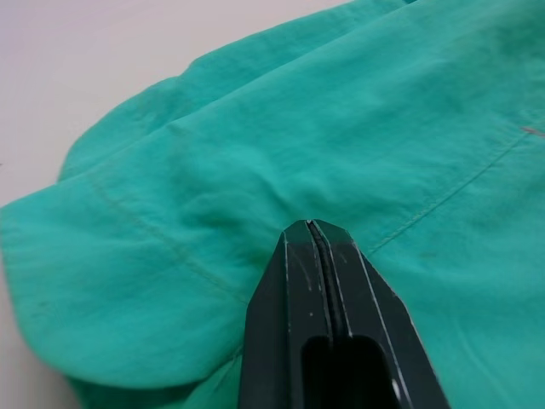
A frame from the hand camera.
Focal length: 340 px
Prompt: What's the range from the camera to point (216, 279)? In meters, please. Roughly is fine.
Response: I'd estimate 0.09 m.

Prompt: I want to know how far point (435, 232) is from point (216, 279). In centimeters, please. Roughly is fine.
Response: Roughly 6 cm in a straight line.

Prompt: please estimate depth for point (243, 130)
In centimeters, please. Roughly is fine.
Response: Looks like 11 cm.

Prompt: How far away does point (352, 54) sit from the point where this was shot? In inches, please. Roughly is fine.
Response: Close to 5 in.

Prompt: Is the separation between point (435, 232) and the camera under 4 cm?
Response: nope

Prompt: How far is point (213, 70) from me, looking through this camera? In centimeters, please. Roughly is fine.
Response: Somewhere near 13 cm.

